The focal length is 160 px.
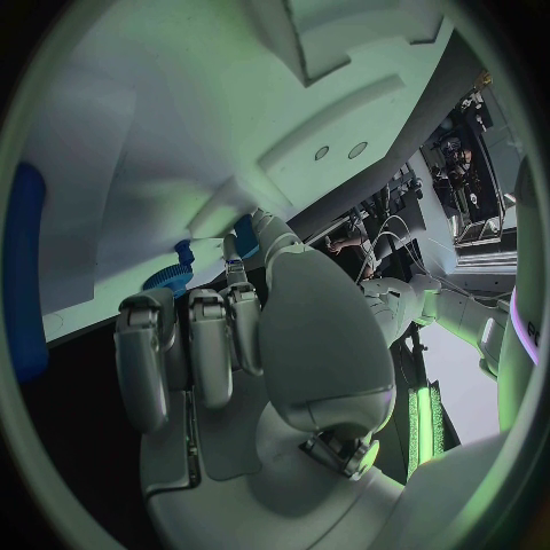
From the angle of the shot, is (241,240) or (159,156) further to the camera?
(241,240)

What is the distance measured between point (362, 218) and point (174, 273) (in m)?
1.423

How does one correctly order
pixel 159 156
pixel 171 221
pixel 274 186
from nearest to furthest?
pixel 159 156 → pixel 171 221 → pixel 274 186

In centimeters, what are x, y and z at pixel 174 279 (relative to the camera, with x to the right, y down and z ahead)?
(-10.3, 0.3, 14.7)

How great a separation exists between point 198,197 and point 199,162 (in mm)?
26

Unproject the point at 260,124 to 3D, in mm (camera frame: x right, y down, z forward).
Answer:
(-5, -59, 62)

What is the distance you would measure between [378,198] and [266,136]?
2.529 ft

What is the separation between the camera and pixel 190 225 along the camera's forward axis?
0.344 ft

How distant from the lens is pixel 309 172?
0.387 feet

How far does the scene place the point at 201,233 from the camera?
0.111 meters

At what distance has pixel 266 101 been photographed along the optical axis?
5.1 cm

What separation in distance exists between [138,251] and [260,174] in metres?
0.100

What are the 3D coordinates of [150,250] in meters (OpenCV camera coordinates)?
(-0.093, -0.015, 0.098)

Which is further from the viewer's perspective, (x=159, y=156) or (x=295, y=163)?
(x=295, y=163)

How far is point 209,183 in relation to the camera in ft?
0.267

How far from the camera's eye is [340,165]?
134 mm

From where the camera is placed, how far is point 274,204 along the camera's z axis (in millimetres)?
150

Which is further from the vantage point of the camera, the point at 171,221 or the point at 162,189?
the point at 171,221

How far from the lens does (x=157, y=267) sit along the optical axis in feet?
0.417

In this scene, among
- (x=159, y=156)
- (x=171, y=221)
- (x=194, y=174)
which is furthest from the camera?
(x=171, y=221)

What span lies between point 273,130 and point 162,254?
0.117 m

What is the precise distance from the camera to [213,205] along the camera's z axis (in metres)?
0.097

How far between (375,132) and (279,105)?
104 mm
